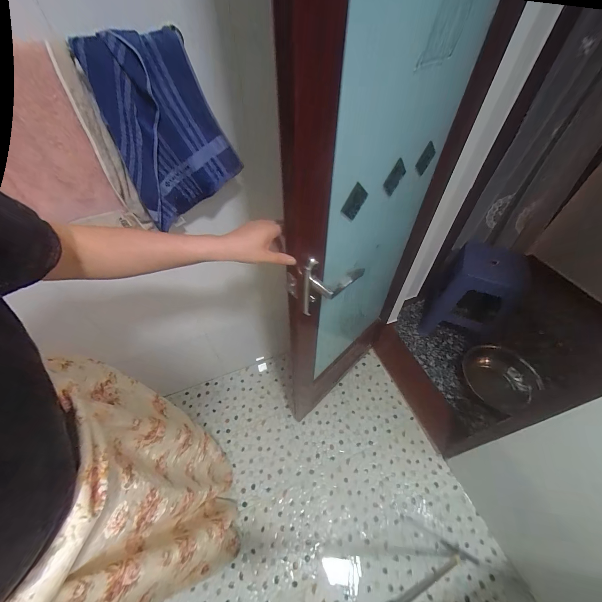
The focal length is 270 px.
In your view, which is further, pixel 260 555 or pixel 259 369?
pixel 259 369

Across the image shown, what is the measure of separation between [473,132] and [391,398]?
3.950ft

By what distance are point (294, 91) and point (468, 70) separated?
2.379 feet

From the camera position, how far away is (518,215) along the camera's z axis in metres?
1.683

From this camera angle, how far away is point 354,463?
1.197 m

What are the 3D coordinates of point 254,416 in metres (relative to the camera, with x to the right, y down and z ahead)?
(-0.226, 0.561, 1.304)

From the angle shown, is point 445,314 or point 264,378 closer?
point 264,378

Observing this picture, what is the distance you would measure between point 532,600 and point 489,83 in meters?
1.712

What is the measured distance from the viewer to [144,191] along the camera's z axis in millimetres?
575

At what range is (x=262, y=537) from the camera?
1.038 metres

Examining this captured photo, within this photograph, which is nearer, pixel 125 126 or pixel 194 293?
pixel 125 126

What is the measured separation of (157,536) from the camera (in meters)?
0.654

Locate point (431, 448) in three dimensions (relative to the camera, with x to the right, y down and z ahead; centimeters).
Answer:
(59.1, 66.8, 121.7)

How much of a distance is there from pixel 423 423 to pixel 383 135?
129.5 centimetres

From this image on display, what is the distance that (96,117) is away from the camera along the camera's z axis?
47.3cm

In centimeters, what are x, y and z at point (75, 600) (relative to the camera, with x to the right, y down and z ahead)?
(-31.9, 42.4, 38.0)

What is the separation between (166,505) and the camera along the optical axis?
0.575 m

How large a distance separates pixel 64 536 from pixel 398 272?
4.342ft

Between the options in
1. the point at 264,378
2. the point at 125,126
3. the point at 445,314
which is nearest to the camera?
the point at 125,126

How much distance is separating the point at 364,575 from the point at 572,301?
5.775 ft

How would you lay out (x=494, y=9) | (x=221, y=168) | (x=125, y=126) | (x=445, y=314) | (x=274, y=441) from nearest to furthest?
1. (x=125, y=126)
2. (x=221, y=168)
3. (x=494, y=9)
4. (x=274, y=441)
5. (x=445, y=314)

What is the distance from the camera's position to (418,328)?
1.619 metres

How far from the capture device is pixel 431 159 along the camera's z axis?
0.710 meters
